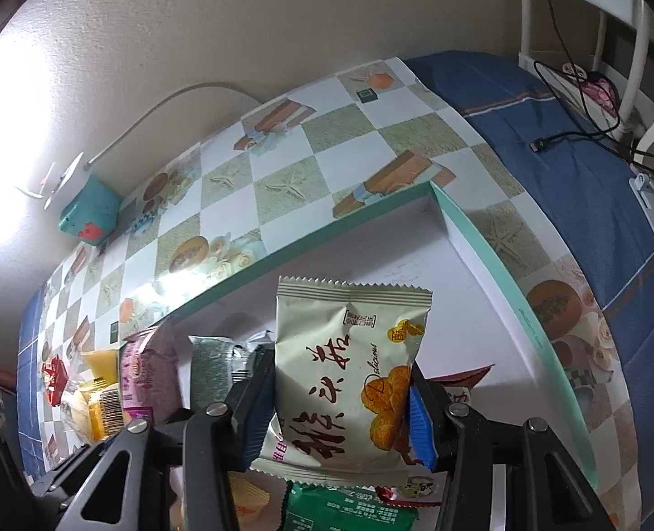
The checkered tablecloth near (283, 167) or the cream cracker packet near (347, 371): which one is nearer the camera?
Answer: cream cracker packet
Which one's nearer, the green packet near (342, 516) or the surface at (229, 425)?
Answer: surface at (229, 425)
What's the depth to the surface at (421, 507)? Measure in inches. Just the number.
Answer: 3.8
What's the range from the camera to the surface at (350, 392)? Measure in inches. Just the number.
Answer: 3.6
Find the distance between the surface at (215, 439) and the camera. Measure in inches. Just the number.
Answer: 2.4
